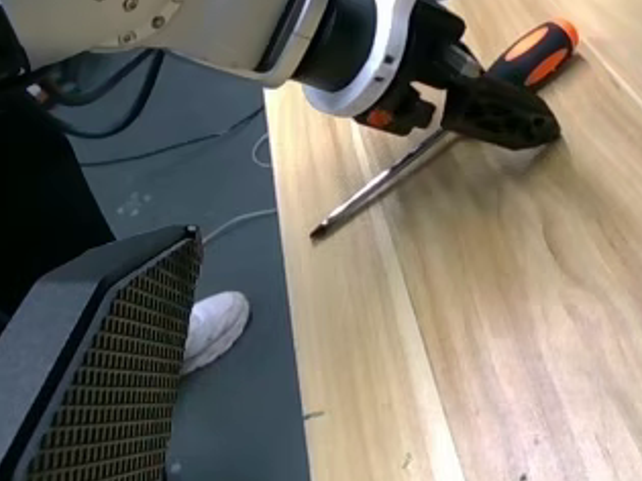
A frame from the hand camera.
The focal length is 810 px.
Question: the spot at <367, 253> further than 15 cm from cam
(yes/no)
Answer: Yes

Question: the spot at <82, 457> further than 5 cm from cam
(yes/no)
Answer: Yes

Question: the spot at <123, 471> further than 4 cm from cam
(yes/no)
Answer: Yes

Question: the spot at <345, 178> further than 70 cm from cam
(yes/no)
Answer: No

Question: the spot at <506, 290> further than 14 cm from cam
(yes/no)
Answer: Yes

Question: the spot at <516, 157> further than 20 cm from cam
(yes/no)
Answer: Yes

